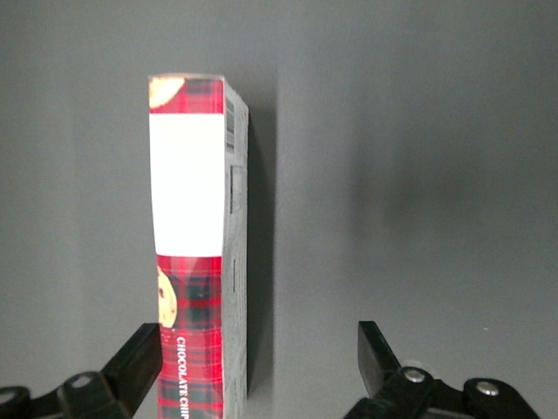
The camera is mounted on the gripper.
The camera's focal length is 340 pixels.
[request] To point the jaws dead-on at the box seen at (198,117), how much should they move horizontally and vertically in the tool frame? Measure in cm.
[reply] 2.9 to the left, then 9.8 up
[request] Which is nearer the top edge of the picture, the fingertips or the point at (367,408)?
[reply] the fingertips
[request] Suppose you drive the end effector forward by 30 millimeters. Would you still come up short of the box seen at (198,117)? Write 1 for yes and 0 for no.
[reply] 0
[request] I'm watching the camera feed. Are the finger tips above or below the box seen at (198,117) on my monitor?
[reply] below
